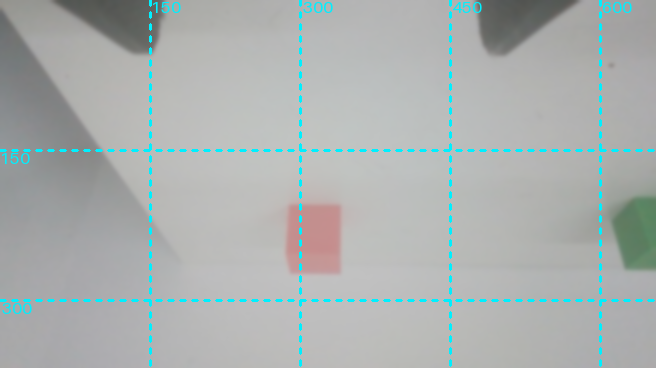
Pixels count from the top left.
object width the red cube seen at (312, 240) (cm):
5
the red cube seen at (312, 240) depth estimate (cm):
47
